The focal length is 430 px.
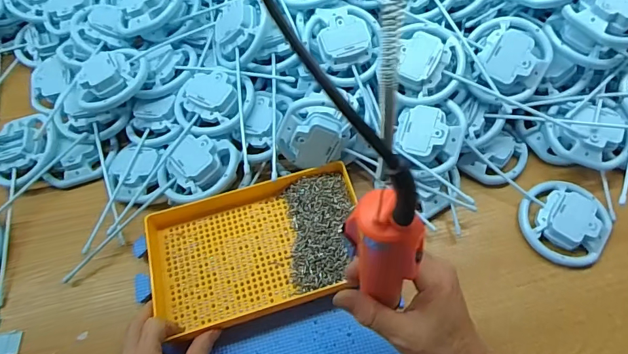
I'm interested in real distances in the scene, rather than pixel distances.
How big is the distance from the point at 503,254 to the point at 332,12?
364 mm

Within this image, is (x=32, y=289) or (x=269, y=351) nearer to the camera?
(x=269, y=351)

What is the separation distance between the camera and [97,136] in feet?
1.90

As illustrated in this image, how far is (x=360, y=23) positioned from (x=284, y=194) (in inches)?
9.13

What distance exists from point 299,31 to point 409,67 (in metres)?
0.16

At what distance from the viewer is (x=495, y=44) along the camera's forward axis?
50.2 cm

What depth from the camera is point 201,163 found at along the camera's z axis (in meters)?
0.52

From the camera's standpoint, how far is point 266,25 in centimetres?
55.1

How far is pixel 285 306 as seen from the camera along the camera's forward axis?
0.47 meters

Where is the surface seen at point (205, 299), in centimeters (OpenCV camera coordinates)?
(-12.1, 13.6, 48.2)

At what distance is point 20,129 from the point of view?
57.7 cm

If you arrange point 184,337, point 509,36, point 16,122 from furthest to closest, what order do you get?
1. point 16,122
2. point 509,36
3. point 184,337

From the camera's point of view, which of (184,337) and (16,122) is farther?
(16,122)

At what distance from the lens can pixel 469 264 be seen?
1.621ft

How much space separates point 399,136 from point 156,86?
326 millimetres

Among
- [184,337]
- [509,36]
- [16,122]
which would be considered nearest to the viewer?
[184,337]

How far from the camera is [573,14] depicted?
49.8cm

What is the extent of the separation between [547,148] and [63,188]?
25.31 inches

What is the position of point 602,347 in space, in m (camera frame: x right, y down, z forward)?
(0.309, 0.182, 0.449)

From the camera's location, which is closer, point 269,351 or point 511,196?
point 269,351

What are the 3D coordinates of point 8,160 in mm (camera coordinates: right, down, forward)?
(-395, -22, 569)

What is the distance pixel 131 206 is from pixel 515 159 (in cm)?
48.6

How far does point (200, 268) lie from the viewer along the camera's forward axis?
50.0cm
